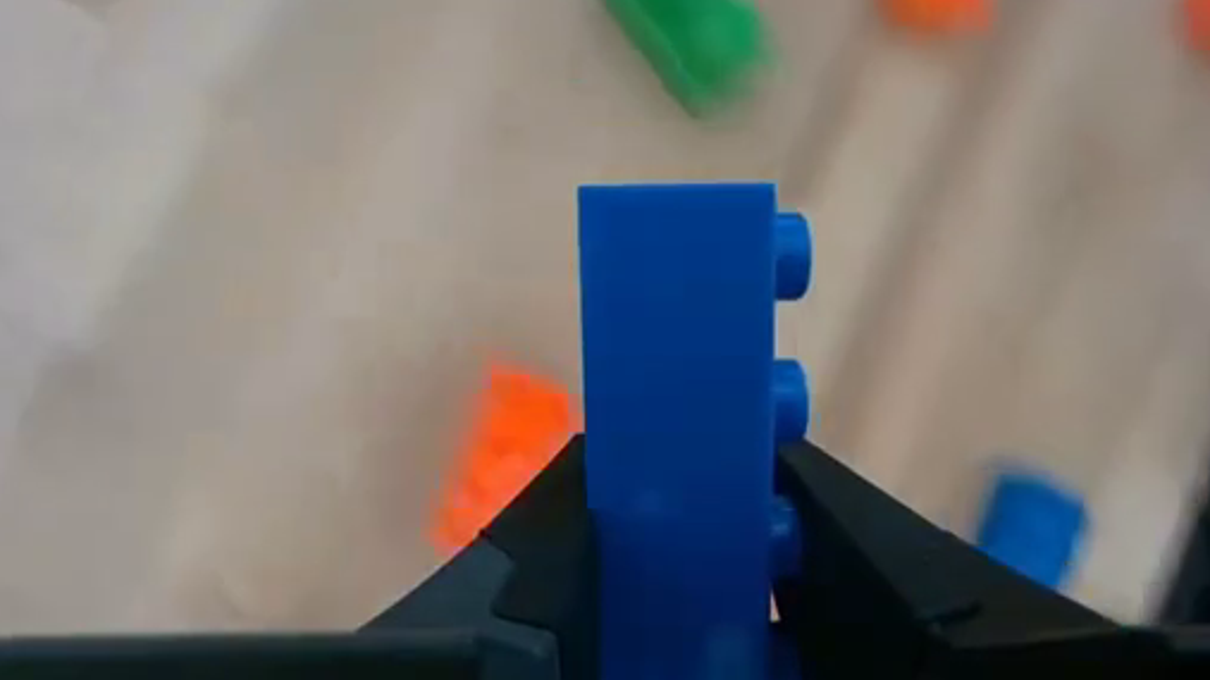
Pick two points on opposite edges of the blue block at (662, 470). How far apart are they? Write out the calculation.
Physical span ~ 2.0 cm
Edges: (588, 470), (774, 470)
Span in the image = 774 - 588 = 186 px
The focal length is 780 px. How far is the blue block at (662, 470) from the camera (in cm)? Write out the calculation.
Distance from the camera = focal length * physical span / span in the image = 780 * 2.0 / 186 = 8.4 cm
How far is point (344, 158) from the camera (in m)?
0.26
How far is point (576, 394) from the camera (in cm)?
27.2
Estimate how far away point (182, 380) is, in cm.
24.8
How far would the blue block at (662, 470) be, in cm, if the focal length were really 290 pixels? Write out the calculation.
Distance from the camera = focal length * physical span / span in the image = 290 * 2.0 / 186 = 3.1 cm
